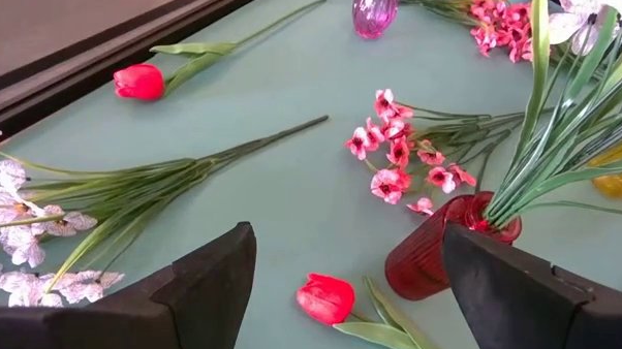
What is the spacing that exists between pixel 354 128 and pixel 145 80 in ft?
0.761

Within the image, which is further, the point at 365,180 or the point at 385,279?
the point at 365,180

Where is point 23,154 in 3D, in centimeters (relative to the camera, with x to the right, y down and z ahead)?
(-27.1, -1.9, 32.0)

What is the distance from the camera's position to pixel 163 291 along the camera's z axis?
0.063 meters

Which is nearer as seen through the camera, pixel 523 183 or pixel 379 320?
pixel 523 183

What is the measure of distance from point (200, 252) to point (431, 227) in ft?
0.638

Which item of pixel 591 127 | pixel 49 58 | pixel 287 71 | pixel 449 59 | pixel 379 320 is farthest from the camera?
pixel 49 58

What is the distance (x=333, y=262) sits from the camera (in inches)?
12.13

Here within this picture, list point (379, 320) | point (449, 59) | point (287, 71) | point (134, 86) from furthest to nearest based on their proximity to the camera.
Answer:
point (449, 59), point (287, 71), point (134, 86), point (379, 320)

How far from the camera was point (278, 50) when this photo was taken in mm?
444

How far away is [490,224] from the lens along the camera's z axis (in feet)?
0.662

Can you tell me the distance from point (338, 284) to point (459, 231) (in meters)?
0.197

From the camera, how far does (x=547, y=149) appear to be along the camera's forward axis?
0.559ft

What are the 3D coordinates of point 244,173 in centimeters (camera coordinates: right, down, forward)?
(-6.8, 0.0, 34.3)

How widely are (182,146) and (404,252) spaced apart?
0.243 m

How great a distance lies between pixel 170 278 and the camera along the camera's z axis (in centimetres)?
6.8

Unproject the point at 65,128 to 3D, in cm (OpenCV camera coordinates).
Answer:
(-24.6, -4.6, 34.0)

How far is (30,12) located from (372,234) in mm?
2019

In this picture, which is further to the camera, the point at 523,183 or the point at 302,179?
the point at 302,179

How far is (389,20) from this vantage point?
0.462 meters

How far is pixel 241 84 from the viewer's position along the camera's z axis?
404 mm

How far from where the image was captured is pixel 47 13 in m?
1.596

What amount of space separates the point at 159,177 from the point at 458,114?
355mm
